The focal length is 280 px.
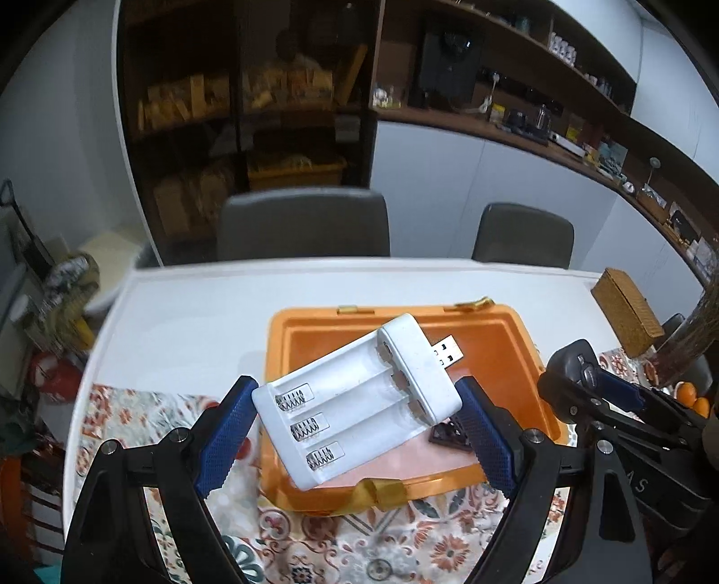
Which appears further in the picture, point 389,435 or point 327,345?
point 327,345

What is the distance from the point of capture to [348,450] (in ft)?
0.328

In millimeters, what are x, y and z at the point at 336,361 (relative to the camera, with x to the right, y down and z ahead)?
(-8, 24, 115)

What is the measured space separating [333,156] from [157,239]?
79.6cm

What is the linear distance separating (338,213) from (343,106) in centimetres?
47.4

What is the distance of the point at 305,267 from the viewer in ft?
1.786

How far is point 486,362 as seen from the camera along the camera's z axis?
0.350 m

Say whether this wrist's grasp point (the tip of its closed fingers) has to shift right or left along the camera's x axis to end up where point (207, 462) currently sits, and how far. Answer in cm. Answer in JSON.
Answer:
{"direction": "left", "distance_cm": 4.6}

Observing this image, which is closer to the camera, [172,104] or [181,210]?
[172,104]

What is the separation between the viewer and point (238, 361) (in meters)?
0.392

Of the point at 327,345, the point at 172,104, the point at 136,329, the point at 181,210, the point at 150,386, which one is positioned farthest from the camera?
the point at 181,210

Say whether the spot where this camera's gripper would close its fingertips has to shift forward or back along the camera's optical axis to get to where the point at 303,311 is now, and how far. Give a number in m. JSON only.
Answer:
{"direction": "forward", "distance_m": 0.153}

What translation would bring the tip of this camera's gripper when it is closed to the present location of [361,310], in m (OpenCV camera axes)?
(0.005, -0.030, 0.158)

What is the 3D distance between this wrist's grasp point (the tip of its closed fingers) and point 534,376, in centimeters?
24.1

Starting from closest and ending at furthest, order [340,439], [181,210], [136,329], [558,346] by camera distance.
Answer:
[340,439] → [136,329] → [558,346] → [181,210]

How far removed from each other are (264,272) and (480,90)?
127.8 cm

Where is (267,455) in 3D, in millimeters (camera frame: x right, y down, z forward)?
(-69, 116, 183)

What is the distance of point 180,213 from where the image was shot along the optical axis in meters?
0.906

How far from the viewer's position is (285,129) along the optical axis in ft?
3.258

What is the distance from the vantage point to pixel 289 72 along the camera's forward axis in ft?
2.400

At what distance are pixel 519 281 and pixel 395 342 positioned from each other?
2.018 ft

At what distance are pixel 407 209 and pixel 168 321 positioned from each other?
809 millimetres

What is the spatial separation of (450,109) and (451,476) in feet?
4.429

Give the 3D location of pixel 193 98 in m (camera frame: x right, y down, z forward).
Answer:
(-0.531, -0.674, 0.588)

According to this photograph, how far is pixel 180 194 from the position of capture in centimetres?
85.1

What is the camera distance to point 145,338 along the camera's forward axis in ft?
1.283

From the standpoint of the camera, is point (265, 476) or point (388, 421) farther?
point (265, 476)
